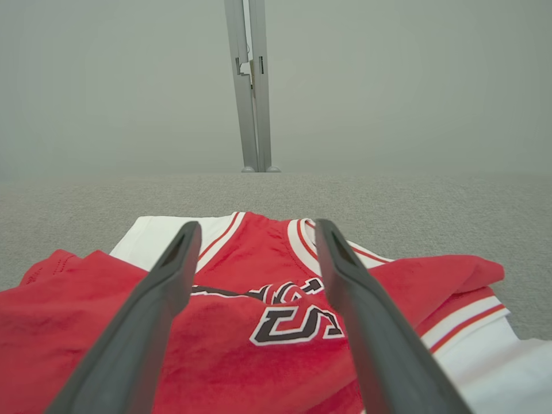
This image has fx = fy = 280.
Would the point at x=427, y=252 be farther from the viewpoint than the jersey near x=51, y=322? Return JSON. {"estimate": true}
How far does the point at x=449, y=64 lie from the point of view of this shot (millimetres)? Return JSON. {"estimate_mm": 593}
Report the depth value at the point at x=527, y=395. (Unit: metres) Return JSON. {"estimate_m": 0.175}
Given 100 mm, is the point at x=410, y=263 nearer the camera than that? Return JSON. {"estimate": false}
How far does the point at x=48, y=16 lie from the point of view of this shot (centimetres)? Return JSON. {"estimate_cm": 59.3}
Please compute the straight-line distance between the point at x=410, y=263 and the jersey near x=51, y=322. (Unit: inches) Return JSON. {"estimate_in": 9.7}
